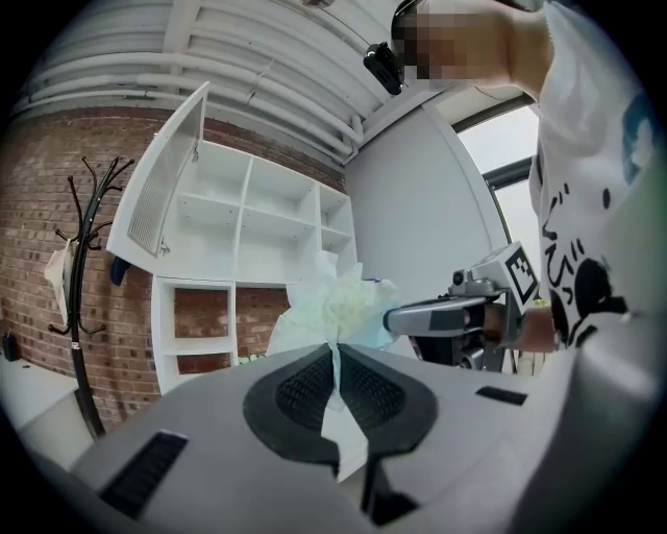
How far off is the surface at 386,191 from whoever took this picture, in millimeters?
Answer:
~1240 millimeters.
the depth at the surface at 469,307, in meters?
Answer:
~0.124 meters.
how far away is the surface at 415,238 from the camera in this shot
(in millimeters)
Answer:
~1025 millimeters.
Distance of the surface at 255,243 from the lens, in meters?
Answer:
~0.855 meters.
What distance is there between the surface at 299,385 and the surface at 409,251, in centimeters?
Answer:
~114.8 centimeters.
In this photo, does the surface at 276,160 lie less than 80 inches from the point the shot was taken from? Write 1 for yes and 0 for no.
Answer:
1
